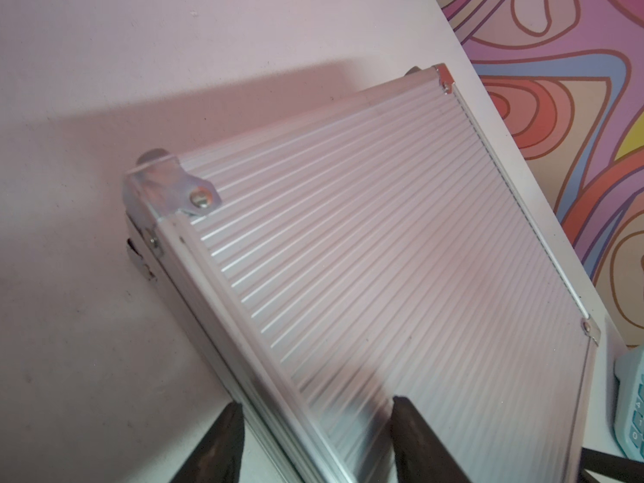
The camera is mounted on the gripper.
[request] What's the along-axis gap between the gripper tips and the ribbed silver case seen at (367, 279)?
[reply] 31 millimetres
[request] Side of the ribbed silver case seen at (367, 279) with respect to the end effector: left or right?
[reply] right
[request] From what the wrist cam shows, up or down to be dead-on the ribbed silver case seen at (367, 279)?
[reply] up
